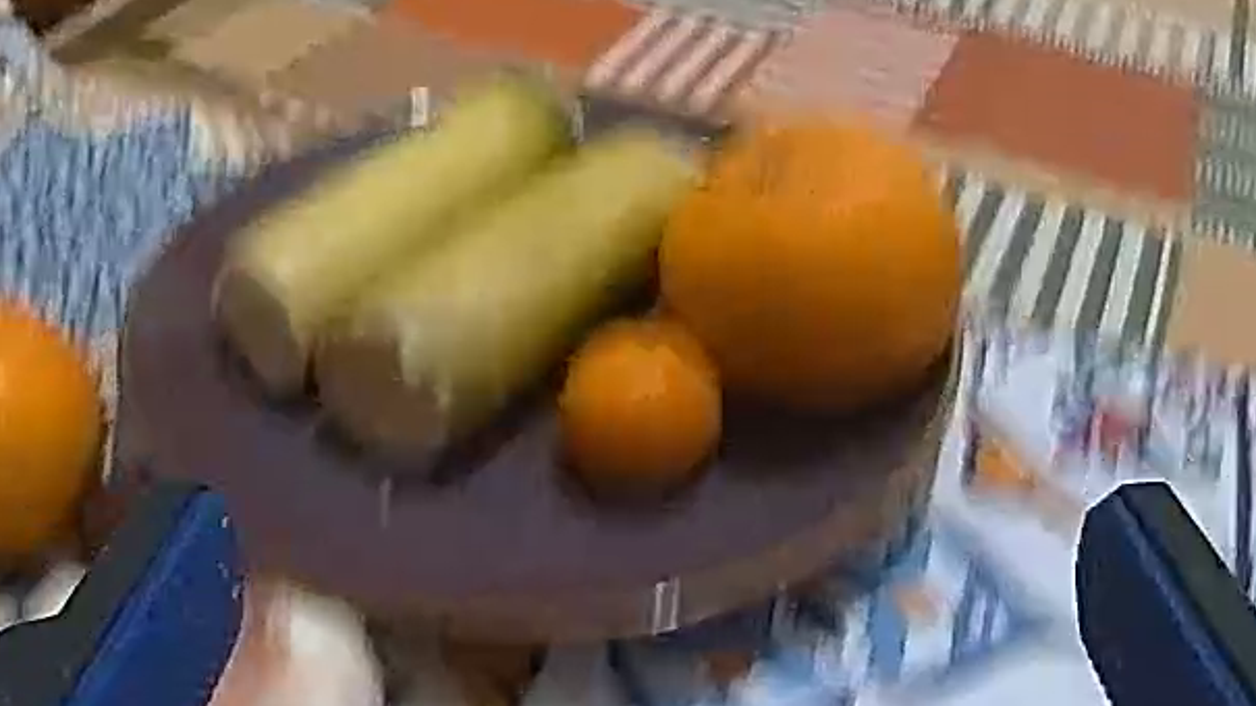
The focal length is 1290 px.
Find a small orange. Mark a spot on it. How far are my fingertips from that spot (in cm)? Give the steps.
Where the fingertips would meet: at (661, 533), depth ≈ 12.9 cm
Small orange: at (638, 389), depth ≈ 25.7 cm
Forward = object depth - fingertip depth = 25.7 - 12.9 = 12.8 cm
Right of the fingertips ≈ -0.4 cm
Down from the fingertips ≈ 0.6 cm
Distance = √(forward² + right² + down²) = √(12.8² + (-0.4)² + 0.6²) = 12.8 cm
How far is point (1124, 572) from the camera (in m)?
0.10
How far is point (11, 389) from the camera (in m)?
0.23
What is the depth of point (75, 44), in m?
0.86
